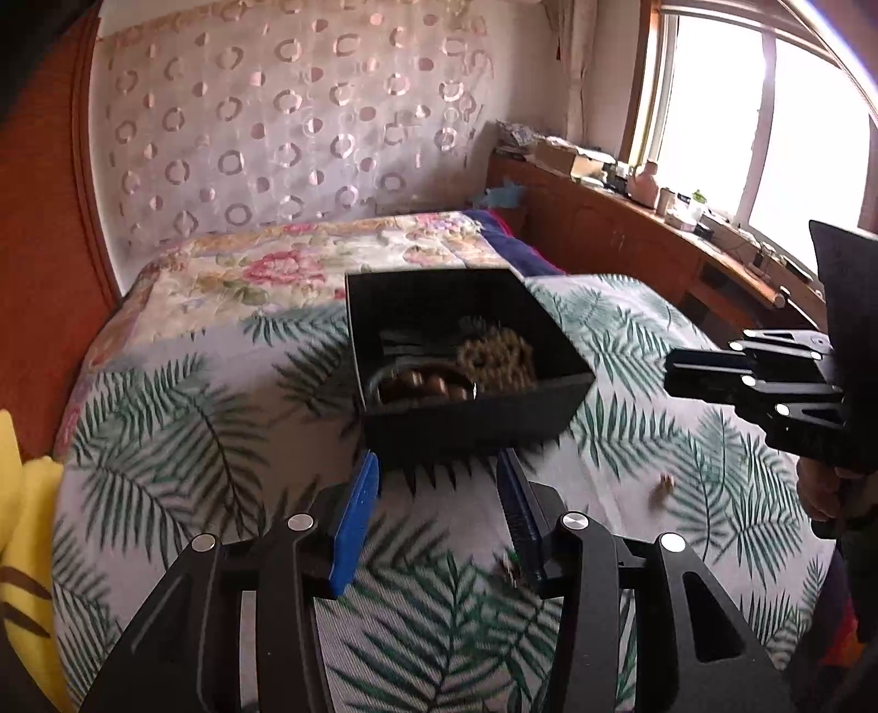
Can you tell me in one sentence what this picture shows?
Two dark grippers are held over a bed with a leaf-patterned cover, where an open black box holds some small items, with a bright window and a cluttered wooden counter behind.
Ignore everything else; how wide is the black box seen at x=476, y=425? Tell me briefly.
About 0.136 meters, judging by the image.
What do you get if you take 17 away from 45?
It's 28.
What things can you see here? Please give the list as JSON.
["open black box", "small items in the box", "grippers", "hand", "leaf-print cover", "floral bedding", "patterned curtain or wall covering", "window", "wooden counter with clutter", "yellow object"]
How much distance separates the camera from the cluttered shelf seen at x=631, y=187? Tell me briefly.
1.306 meters.
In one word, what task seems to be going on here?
Sorting
